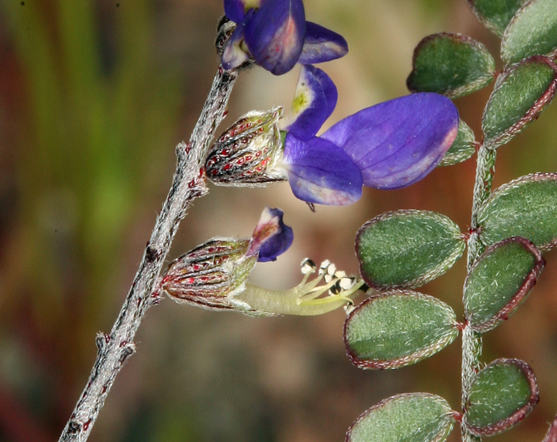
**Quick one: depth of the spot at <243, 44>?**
About 0.041 m from the camera.

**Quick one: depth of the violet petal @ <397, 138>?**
About 0.041 m from the camera.

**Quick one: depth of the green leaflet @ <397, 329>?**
About 0.042 m from the camera.

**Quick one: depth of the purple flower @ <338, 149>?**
About 0.043 m from the camera.

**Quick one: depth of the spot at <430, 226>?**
About 0.043 m from the camera.

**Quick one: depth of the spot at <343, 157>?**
About 0.042 m from the camera.

